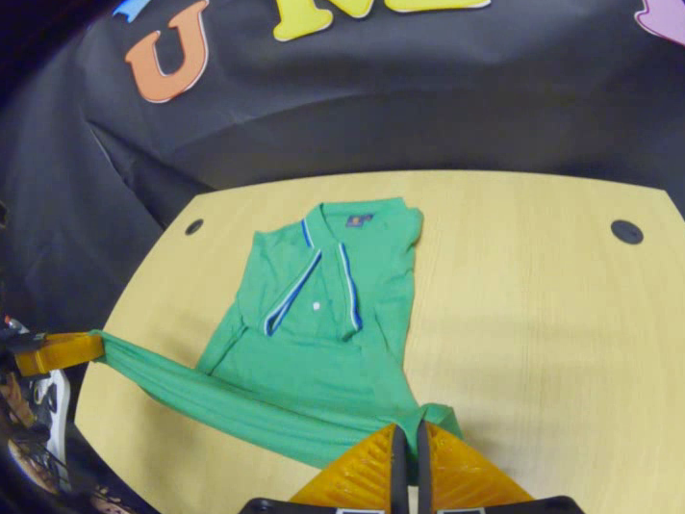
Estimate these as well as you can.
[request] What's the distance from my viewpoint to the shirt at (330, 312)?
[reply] Roughly 35.9 centimeters from the viewpoint.
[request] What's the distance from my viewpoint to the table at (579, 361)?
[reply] Roughly 21.6 centimeters from the viewpoint.
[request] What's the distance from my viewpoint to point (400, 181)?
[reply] Roughly 53.9 centimeters from the viewpoint.
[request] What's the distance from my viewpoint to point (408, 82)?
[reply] Roughly 40.3 centimeters from the viewpoint.
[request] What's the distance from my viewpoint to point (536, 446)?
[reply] Roughly 17.8 centimeters from the viewpoint.
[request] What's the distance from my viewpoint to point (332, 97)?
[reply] Roughly 47.2 centimeters from the viewpoint.
